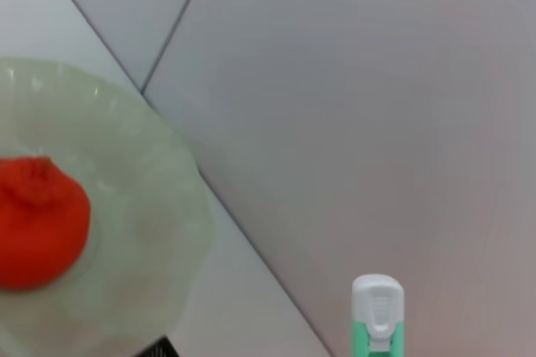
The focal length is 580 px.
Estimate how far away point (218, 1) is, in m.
0.443
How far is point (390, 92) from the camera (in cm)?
36.5
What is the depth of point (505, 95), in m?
0.319
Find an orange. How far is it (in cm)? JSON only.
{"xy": [17, 222], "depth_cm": 33.6}
